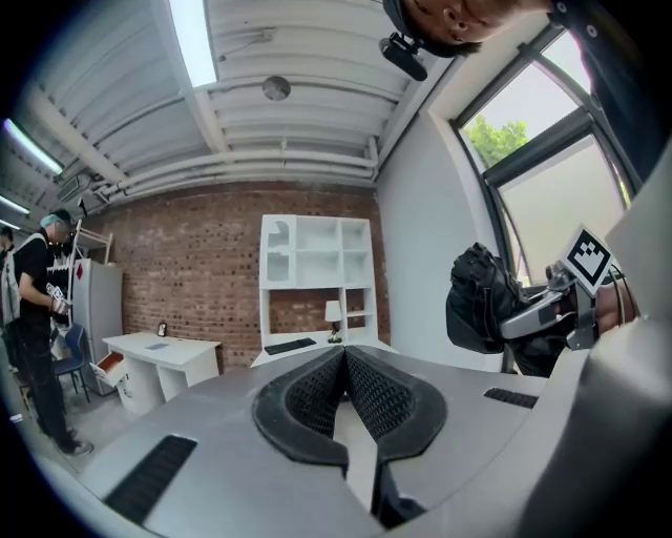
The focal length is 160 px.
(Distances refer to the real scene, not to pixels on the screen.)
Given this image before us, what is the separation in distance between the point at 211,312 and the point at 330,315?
123.5cm

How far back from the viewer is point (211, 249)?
1425mm

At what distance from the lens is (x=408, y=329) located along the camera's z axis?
1.41 meters

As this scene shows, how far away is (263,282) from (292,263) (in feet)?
0.95

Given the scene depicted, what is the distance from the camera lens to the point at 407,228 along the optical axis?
1.43m

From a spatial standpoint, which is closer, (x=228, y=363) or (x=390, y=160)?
(x=228, y=363)

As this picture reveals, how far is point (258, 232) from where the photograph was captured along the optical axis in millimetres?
1575

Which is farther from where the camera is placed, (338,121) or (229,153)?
(338,121)

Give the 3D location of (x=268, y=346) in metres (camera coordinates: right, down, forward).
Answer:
(-0.597, 0.649, 1.153)

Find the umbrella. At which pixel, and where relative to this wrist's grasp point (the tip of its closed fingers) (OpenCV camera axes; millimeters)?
(478, 299), offset (188, -6, 73)

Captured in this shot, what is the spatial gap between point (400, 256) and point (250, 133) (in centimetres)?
214.2

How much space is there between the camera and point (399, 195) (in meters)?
1.52

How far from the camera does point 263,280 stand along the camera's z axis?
122.1 cm

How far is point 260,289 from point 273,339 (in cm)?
51.7

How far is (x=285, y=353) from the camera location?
1.09 m

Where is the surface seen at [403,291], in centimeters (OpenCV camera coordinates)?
(62.7, 24.7, 152.0)

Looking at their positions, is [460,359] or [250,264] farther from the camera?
[250,264]

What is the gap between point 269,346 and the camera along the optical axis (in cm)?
115.4
